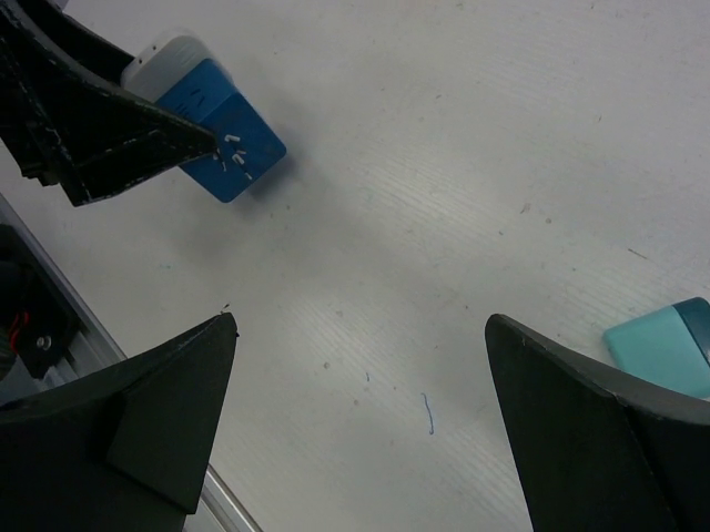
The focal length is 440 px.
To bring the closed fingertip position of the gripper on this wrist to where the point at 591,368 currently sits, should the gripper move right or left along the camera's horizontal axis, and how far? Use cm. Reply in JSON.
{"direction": "right", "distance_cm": 5.1}

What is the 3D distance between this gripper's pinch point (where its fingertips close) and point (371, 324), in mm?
137

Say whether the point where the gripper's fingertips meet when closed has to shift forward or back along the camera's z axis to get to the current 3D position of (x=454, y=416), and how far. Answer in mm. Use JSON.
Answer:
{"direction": "forward", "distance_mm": 102}

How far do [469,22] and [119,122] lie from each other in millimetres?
235

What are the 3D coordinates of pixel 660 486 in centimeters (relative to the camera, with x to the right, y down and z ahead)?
(4.3, 3.1, 6.3)

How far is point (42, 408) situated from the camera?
0.071 m

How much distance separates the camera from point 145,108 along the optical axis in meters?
0.230

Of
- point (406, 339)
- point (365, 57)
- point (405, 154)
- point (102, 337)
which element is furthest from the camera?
point (102, 337)

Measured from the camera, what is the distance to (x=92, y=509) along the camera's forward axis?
7.3 cm

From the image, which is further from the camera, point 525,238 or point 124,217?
point 124,217

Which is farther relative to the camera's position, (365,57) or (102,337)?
(102,337)

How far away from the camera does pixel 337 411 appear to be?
0.282m

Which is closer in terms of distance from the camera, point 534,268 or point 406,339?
point 534,268

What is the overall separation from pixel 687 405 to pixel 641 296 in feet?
0.577

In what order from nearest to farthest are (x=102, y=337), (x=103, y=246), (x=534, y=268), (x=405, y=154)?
(x=534, y=268), (x=405, y=154), (x=102, y=337), (x=103, y=246)

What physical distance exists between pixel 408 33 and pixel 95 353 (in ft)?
1.242

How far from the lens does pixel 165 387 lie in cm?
9.9

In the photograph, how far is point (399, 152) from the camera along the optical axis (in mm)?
302

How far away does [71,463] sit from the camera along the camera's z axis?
0.067m

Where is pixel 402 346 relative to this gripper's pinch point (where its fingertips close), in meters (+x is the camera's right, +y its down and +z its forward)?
(0.025, 0.028, 0.124)

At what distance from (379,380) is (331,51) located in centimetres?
25.9

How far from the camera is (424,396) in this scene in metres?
0.261

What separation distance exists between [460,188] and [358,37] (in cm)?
15.8

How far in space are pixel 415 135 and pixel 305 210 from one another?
3.77 inches

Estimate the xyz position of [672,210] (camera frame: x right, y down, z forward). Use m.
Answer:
(0.162, -0.033, 0.226)

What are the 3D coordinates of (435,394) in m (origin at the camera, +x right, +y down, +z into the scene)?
(0.042, 0.072, 0.259)

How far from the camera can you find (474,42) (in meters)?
0.295
